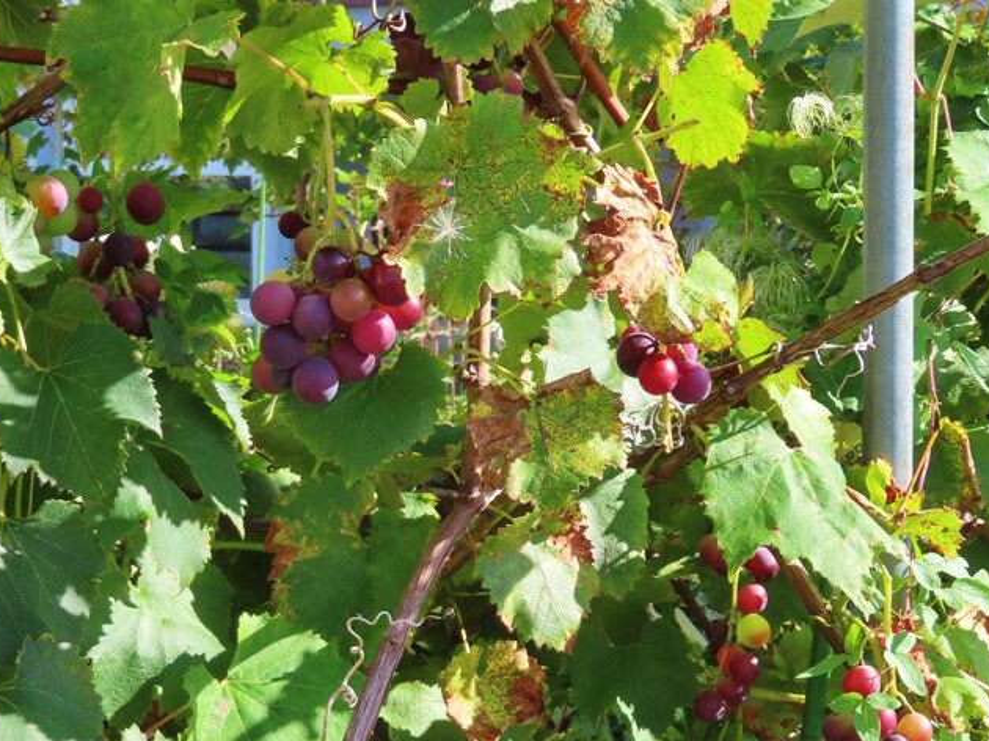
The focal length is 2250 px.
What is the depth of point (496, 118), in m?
1.058
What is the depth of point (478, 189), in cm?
105.3
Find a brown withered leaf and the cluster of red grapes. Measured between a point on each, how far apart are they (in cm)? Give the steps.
Brown withered leaf: pixel (630, 237), depth ≈ 110.8 cm
Cluster of red grapes: pixel (328, 317), depth ≈ 105.3 cm
Gap in the image plane ≈ 15.5 cm
Depth gap = 110.8 - 105.3 = 5.5 cm
Total distance = sqrt(gap in the image plane^2 + depth gap^2) = sqrt(15.5^2 + 5.5^2) = 16.4 cm
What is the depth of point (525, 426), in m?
1.111
